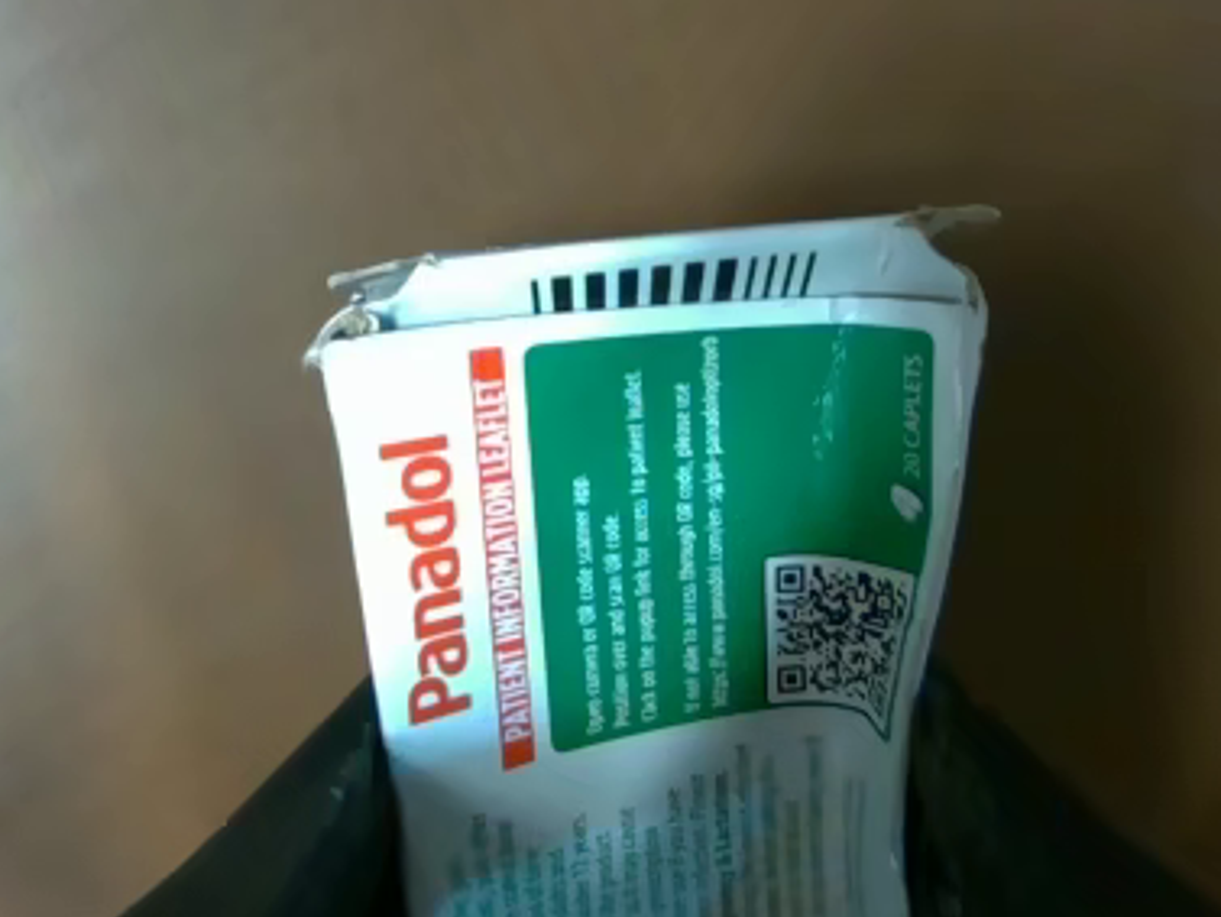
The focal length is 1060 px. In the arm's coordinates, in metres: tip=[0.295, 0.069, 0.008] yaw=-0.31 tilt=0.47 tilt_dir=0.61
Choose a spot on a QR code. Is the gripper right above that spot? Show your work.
QR code: pixel (840, 604)
Going straight down, the gripper lands at: (629, 754)
Error right in the image: about 0.012 m
Error up in the image: about 0.018 m
Image right, in the arm's axes = (cos(yaw), sin(yaw)) = (cos(-0.31), sin(-0.31)) = (0.952, -0.305)
Image up, in the arm's axes = (-sin(yaw), cos(yaw)) = (0.305, 0.952)
Move = error right * image right + error up * image up = 0.012 * (0.952, -0.305) + 0.018 * (0.305, 0.952) = (0.017, 0.013) m
Target = tip + move = (0.295, 0.069) + (0.017, 0.013) = (0.312, 0.082) m
Distance to move = sqrt(0.017^2 + 0.013^2) = 0.021 m
Lined up (within 0.02 m)? 0.021 >= 0.02, so no
